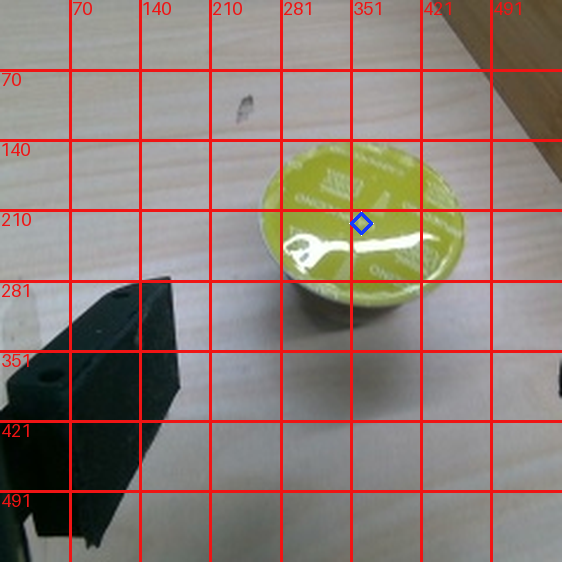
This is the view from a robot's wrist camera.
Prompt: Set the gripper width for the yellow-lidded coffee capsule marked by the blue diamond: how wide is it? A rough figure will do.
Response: 5 cm.

